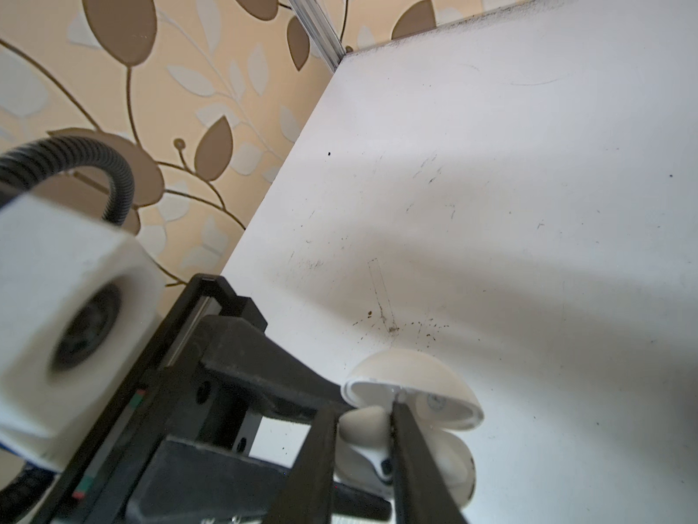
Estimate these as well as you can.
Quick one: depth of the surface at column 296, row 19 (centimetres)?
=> 58.5
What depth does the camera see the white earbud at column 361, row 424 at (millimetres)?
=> 94
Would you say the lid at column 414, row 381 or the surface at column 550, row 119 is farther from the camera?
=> surface at column 550, row 119
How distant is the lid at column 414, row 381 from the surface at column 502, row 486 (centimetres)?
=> 16.7
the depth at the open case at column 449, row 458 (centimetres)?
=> 9.7
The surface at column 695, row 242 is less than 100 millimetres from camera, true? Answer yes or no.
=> No
